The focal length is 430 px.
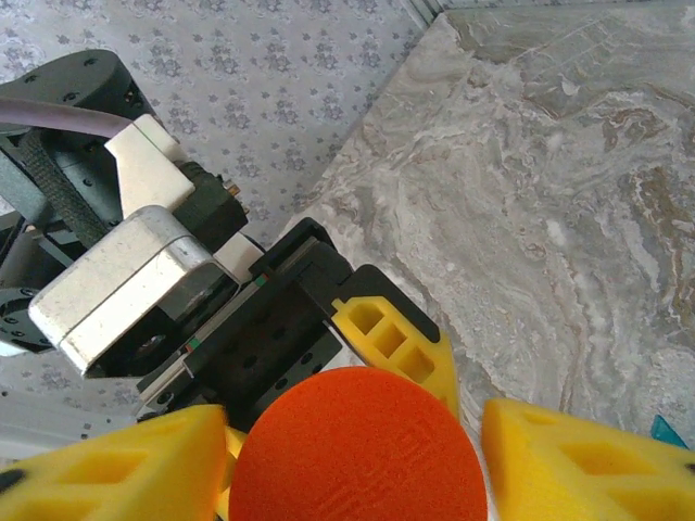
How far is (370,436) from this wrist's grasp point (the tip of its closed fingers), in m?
0.015

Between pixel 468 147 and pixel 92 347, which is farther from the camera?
pixel 468 147

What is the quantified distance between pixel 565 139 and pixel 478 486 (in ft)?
1.468

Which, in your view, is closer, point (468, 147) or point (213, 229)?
point (213, 229)

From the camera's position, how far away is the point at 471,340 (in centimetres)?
41.5

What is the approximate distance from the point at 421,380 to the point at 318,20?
0.705 meters

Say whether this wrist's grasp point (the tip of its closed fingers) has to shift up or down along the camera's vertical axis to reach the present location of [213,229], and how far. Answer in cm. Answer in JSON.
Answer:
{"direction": "up", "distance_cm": 4.5}

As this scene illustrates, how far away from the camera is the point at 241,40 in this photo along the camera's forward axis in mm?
658

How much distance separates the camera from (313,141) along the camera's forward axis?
0.783m

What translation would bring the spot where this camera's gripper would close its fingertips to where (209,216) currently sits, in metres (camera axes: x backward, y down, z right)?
(-0.024, -0.048, -0.040)

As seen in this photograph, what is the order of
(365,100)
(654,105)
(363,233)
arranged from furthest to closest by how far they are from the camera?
(365,100)
(363,233)
(654,105)

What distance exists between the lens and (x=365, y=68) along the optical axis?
766 millimetres

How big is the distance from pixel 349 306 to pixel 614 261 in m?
0.301

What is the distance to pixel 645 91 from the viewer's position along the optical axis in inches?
15.77

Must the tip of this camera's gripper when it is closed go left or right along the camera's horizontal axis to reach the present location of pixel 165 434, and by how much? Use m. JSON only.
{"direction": "left", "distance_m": 0.034}

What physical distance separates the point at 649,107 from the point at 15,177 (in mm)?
482

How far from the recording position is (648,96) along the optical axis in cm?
39.7

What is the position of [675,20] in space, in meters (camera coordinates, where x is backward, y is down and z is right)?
(-0.411, -0.235, 0.319)

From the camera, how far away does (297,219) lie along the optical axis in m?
0.742

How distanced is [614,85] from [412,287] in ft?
0.969

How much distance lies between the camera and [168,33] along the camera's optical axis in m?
0.611

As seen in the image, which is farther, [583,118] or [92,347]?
[583,118]

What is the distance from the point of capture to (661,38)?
413mm

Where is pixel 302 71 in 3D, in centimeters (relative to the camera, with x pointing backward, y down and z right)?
(-71.9, -32.4, -7.9)

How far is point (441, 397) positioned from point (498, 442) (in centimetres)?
6.2

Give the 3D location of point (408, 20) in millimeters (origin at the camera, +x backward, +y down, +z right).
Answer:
(-760, -435, 108)

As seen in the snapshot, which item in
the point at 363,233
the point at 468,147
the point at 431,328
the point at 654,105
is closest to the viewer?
the point at 431,328
